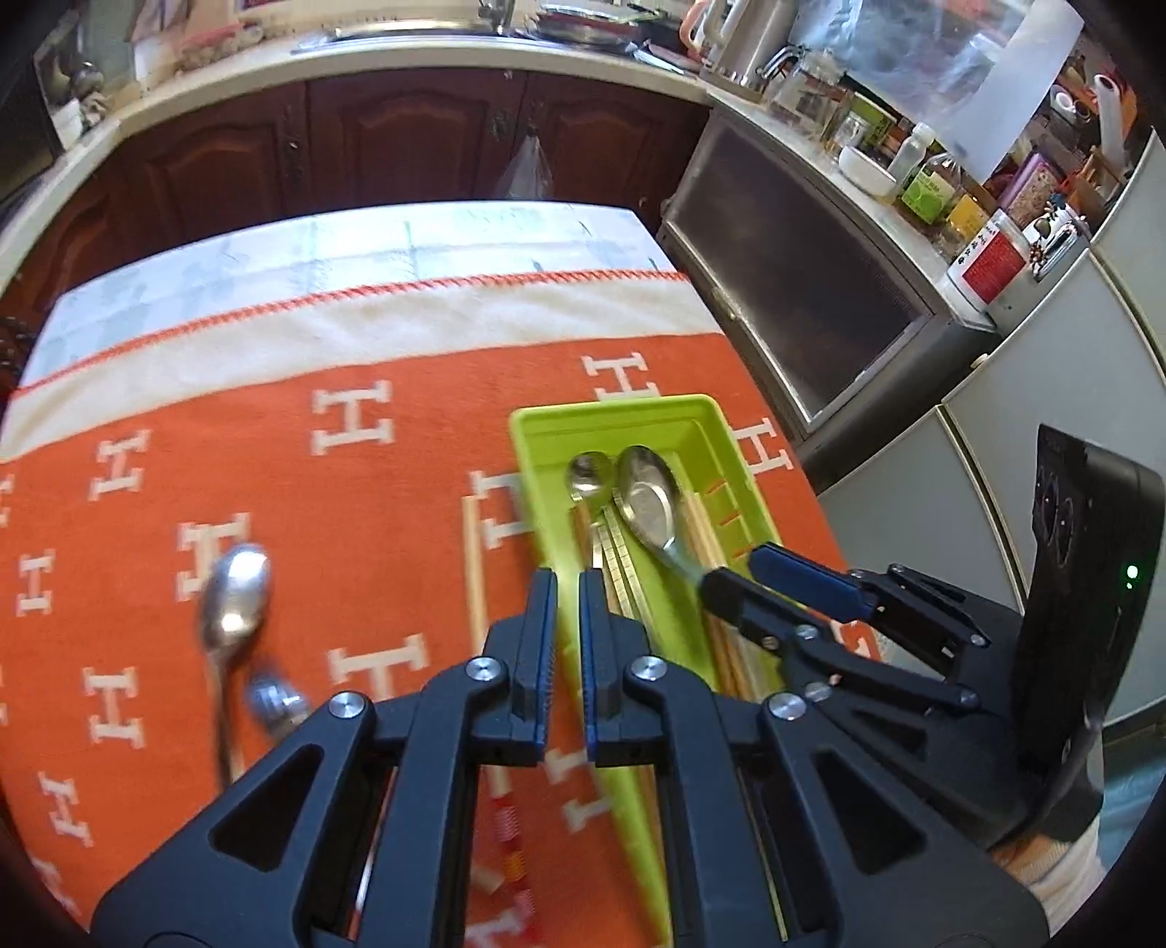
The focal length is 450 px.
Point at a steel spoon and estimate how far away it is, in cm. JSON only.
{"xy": [646, 482], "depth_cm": 24.1}
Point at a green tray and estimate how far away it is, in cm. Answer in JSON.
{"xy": [686, 429], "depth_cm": 26.2}
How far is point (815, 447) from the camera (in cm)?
67.9
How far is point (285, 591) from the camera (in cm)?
18.0
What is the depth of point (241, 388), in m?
0.223
